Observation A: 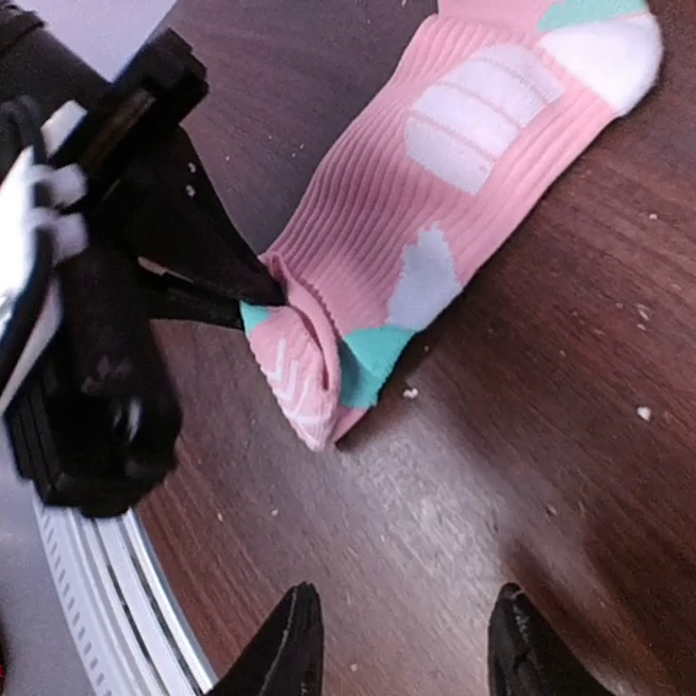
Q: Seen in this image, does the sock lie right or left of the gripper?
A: Right
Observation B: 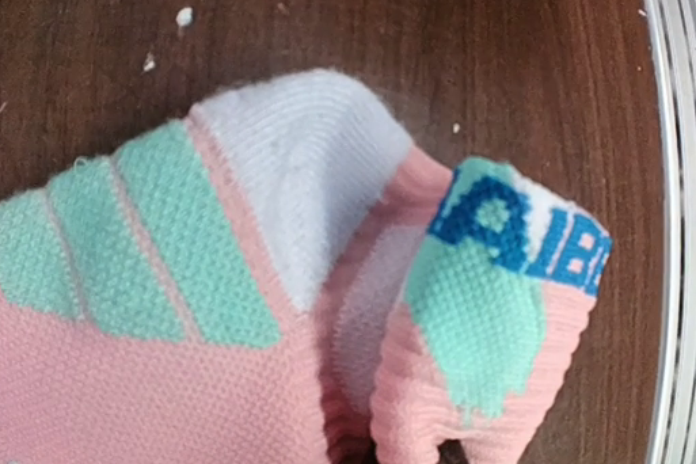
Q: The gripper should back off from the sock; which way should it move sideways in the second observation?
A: Left
